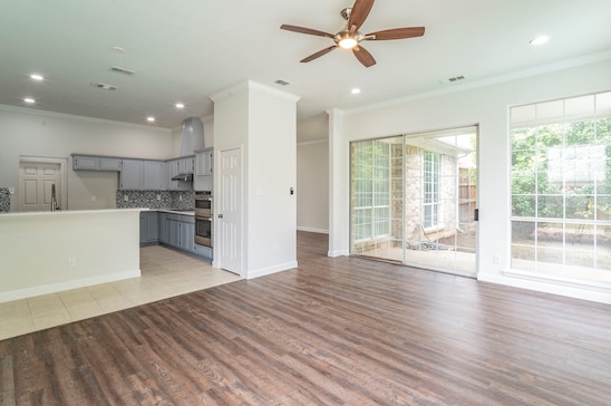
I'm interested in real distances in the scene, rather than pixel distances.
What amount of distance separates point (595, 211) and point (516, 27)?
104 inches

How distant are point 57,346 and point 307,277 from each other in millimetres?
3225

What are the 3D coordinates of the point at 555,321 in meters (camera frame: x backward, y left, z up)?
(-3.46, -2.64, -1.25)

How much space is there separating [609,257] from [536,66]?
8.65ft

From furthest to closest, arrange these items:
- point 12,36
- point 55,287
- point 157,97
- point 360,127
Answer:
point 360,127, point 157,97, point 55,287, point 12,36

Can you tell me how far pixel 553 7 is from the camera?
113 inches

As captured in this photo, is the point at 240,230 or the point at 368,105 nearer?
the point at 240,230

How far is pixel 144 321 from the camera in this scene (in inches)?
125

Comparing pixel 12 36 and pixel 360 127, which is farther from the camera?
pixel 360 127

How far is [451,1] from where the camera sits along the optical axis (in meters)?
2.73

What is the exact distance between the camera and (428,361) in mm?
2588

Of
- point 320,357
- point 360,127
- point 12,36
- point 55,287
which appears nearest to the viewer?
point 320,357

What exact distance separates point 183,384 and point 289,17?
327 centimetres

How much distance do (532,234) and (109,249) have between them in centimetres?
623

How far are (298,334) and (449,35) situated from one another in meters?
3.53

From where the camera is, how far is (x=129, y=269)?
465 centimetres

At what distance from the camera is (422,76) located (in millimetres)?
4547

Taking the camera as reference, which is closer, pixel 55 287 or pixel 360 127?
pixel 55 287

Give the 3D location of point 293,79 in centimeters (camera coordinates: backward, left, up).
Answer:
(-452, 20, 188)

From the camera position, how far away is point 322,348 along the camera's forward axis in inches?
108

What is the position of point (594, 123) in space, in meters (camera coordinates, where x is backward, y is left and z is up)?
(-4.16, -3.75, 1.05)

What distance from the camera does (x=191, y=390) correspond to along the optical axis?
6.94 ft

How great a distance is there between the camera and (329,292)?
4215 millimetres
